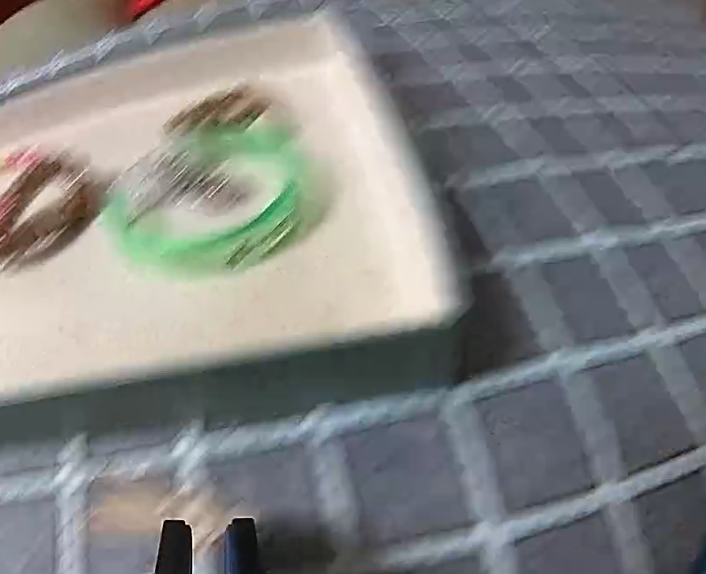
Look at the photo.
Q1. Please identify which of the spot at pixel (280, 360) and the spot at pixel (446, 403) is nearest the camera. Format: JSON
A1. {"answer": "spot at pixel (280, 360)"}

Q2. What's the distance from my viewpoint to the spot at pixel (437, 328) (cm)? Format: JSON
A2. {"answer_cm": 13.1}

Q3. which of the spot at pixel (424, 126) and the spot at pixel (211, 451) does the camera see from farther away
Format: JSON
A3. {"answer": "spot at pixel (424, 126)"}

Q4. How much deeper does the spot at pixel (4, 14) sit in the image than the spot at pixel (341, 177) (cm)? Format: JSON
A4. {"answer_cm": 78.5}

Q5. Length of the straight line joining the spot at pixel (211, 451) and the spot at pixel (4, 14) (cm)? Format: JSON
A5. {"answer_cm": 135.0}

